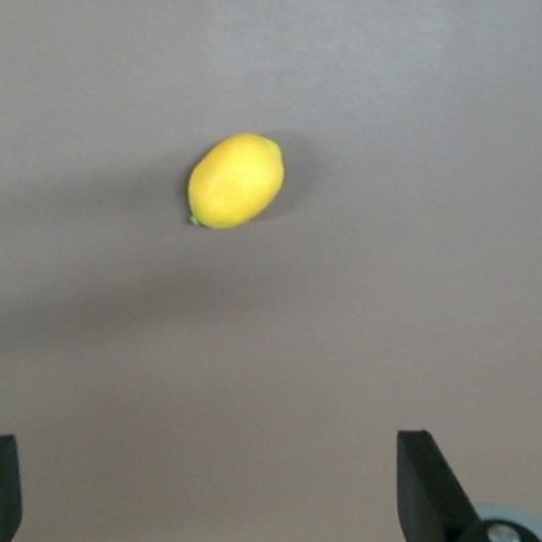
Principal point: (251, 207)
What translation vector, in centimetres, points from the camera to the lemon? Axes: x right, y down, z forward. (-1.3, -1.8, 50.0)
